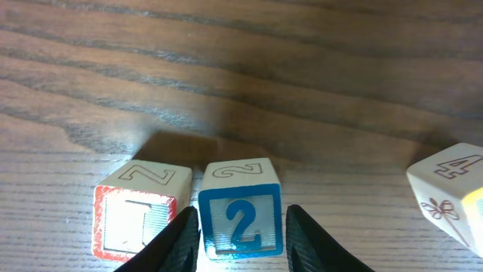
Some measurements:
Question: wrist cam: the block at column 240, row 195 above or below the jaws' center line, how far
In inches, please. Use signs: + is up.
Answer: +0.6

